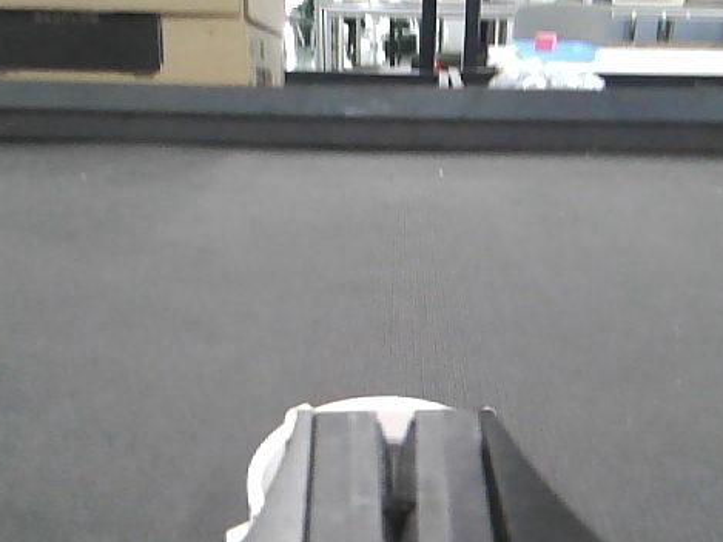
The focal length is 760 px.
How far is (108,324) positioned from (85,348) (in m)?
0.035

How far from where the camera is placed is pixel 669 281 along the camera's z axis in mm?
584

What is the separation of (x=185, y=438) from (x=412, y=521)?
31.9 centimetres

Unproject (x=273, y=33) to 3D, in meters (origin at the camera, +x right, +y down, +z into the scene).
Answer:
(-0.134, -0.362, 1.153)

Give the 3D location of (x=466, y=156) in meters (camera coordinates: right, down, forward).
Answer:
(0.132, -0.146, 0.953)

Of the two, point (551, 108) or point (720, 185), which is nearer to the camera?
point (720, 185)

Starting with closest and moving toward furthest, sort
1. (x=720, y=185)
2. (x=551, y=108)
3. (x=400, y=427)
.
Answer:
(x=400, y=427), (x=720, y=185), (x=551, y=108)

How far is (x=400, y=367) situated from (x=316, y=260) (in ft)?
0.613

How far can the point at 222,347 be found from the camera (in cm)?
48.3

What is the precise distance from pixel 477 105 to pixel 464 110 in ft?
0.057

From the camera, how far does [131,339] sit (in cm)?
49.6

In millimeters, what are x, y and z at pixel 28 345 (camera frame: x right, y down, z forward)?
(-210, 47, 491)

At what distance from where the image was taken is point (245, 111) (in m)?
1.024

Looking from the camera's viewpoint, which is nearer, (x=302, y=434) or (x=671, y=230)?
(x=302, y=434)

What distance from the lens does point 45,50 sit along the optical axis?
102.5 centimetres

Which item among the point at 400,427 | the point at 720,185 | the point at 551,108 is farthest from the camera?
the point at 551,108

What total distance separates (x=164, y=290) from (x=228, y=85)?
1.683 feet

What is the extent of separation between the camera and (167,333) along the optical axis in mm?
505

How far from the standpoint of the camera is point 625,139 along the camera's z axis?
981 millimetres

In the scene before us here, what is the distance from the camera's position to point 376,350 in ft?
1.564

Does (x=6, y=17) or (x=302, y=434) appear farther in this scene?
(x=6, y=17)

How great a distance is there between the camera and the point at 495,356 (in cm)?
46.9

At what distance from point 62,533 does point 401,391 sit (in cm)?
18.5
